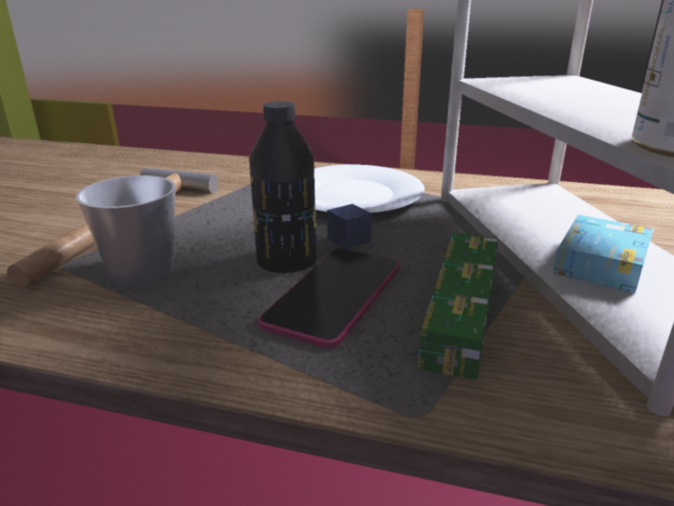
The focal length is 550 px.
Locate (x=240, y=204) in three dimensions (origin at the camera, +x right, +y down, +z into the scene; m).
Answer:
(-0.129, -0.065, 0.732)

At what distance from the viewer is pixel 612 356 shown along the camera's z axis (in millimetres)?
427

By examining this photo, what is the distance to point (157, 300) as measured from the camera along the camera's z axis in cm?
51.3

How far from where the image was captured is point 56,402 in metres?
1.707

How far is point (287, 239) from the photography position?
0.543m

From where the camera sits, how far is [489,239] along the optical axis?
0.542 metres

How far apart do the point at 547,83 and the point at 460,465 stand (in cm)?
47.9

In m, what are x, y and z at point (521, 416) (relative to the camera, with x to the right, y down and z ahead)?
(0.127, 0.112, 0.376)

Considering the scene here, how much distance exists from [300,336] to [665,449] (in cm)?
26.6

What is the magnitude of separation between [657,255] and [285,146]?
0.394m

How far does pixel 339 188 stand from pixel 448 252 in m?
0.291

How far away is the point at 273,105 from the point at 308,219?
11.5 cm

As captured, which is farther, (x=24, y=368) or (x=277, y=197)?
(x=277, y=197)

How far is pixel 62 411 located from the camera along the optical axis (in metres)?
1.674

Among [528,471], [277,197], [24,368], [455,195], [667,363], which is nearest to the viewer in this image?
[528,471]

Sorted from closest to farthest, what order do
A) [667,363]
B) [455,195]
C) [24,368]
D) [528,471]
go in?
[528,471]
[667,363]
[24,368]
[455,195]

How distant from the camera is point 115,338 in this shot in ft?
1.509

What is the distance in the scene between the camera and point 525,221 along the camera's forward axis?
0.641 m

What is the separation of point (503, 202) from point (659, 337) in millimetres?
296

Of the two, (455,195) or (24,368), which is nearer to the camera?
(24,368)

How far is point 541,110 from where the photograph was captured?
1.673ft

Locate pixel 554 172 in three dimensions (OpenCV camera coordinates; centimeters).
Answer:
(29.8, -11.0, 74.9)
